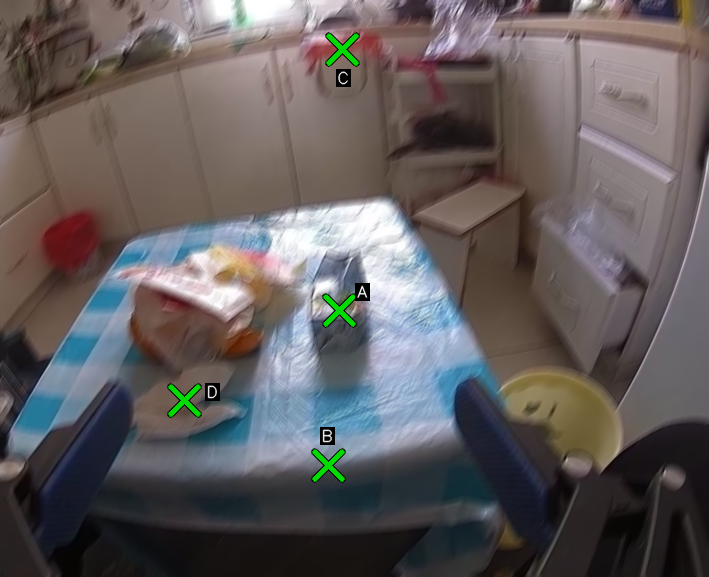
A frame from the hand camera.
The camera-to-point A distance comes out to 15.3 inches.
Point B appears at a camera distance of 11.2 inches.
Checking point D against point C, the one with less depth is point D.
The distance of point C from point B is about 48.1 inches.
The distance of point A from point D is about 6.8 inches.
